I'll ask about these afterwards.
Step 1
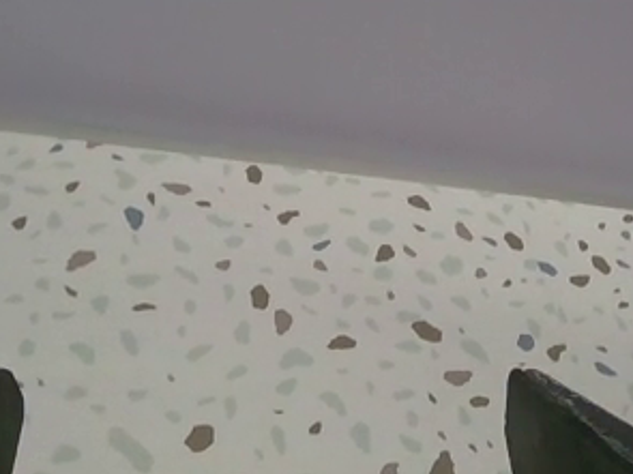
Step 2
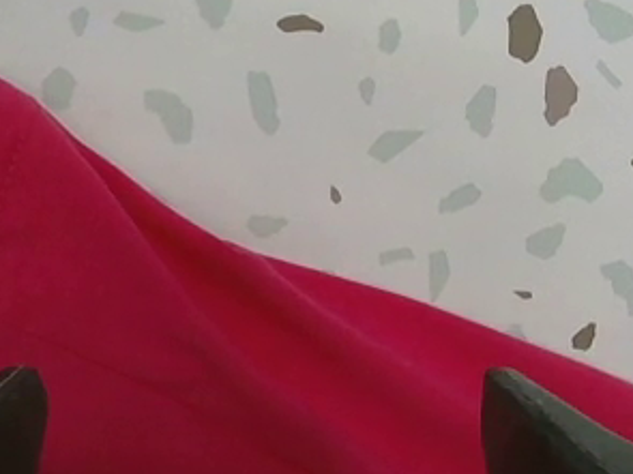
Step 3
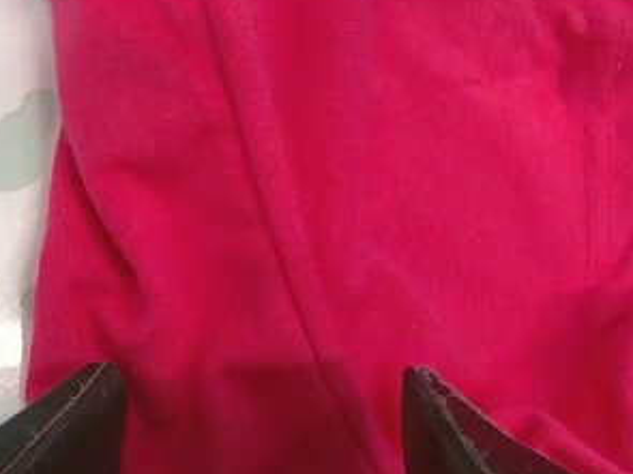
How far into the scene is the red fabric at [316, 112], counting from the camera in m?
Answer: 0.177 m
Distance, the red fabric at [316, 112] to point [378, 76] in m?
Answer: 0.033 m
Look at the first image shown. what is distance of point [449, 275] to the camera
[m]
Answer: 0.594 m
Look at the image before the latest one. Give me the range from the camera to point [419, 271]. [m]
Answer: 0.247 m
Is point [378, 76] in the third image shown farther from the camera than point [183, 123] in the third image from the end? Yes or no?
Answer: No
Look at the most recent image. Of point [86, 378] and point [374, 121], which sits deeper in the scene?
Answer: Point [374, 121]
